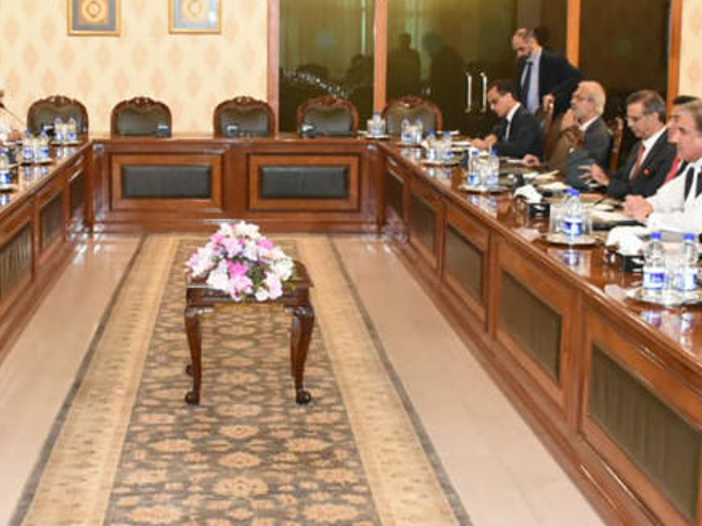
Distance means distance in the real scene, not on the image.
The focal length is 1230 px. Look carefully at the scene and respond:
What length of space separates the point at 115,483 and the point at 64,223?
4.21 meters

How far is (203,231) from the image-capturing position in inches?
371

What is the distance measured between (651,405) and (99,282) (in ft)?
15.2

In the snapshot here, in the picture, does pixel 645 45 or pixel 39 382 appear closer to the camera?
pixel 39 382

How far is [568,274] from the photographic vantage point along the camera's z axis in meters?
4.38

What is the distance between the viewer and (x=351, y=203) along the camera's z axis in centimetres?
959

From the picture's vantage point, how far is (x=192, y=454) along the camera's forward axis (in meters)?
4.52

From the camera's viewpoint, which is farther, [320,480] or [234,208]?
[234,208]

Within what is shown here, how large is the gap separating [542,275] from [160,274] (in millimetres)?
3594

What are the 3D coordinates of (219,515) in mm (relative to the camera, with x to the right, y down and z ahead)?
(-423, 815, 3953)

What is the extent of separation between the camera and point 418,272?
7.82 meters

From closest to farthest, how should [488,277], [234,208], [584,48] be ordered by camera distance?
[488,277], [234,208], [584,48]

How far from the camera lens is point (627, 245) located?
14.5 ft

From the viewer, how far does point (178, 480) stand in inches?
168

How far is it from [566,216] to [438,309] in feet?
6.85

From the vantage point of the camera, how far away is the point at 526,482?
437 cm

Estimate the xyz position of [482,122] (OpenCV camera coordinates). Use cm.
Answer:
(127, -138, 1221)

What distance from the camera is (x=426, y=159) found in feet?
27.2

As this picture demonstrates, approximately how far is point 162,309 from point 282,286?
1840 millimetres

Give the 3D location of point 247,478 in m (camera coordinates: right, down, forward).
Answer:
(-0.36, 0.76, 4.29)

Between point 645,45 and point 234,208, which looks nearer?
point 234,208

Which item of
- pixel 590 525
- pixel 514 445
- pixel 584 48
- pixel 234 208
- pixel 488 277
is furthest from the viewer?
pixel 584 48

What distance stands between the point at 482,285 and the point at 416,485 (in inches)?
72.2
